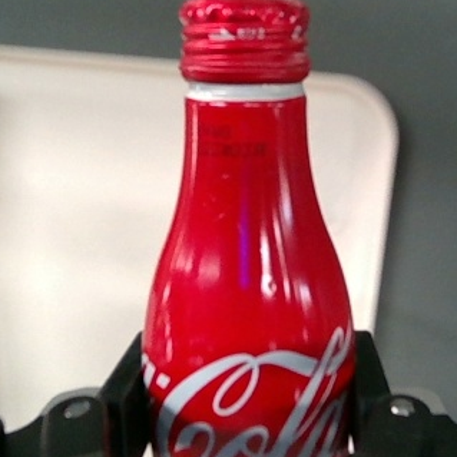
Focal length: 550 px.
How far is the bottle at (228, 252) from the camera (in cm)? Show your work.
Real size ≈ 3.7 cm
Endpoints: (162, 252), (335, 252)
Apparent size = 335 - 162 = 173 px
Depth = focal length · real size / apparent size = 550 · 3.7 / 173 = 11.8 cm
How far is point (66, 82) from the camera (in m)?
0.346
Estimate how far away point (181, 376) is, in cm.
11.3
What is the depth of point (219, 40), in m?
0.104
